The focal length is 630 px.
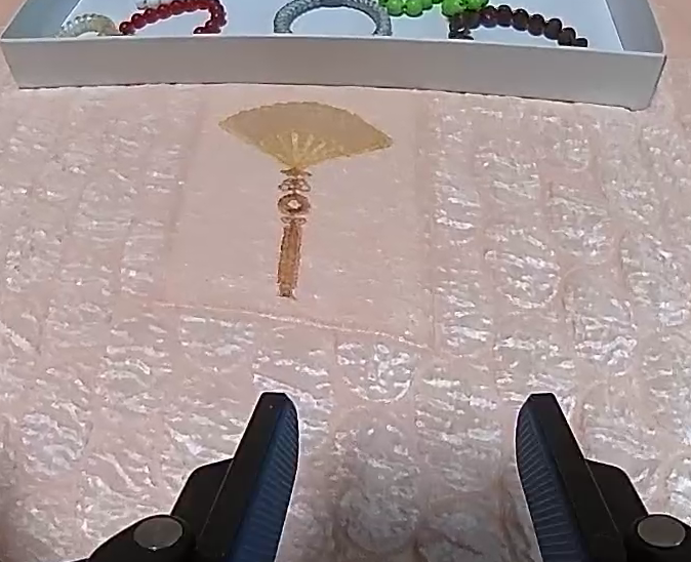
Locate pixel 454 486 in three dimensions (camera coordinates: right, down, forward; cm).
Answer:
(3.3, 6.4, 18.7)

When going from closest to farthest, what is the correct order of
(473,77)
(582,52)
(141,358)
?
(141,358) → (582,52) → (473,77)

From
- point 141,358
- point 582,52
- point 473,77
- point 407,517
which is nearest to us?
point 407,517

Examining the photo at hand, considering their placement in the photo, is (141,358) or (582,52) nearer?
(141,358)

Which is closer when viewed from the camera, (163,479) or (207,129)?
(163,479)

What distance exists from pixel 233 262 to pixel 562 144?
0.498ft

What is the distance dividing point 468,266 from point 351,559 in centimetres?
11.4

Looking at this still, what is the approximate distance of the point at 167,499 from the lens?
187 mm

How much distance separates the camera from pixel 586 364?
0.678 feet

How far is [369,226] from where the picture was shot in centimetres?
24.4

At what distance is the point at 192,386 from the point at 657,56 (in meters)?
0.243

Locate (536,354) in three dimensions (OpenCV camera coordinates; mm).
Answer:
(66, 26, 211)

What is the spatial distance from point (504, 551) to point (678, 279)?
0.127 m

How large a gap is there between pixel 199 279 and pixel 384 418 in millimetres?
87

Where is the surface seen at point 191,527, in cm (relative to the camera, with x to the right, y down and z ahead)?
(-2.2, 3.5, 8.4)

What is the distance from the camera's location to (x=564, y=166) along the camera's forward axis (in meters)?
0.259

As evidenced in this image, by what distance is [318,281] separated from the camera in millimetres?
231

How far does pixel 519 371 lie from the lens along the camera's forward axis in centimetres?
20.7

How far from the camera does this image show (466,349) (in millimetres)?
214

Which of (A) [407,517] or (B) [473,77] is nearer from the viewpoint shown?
(A) [407,517]

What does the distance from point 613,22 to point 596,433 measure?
248 mm

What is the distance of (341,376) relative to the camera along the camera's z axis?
0.210 metres

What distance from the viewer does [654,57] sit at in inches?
9.96
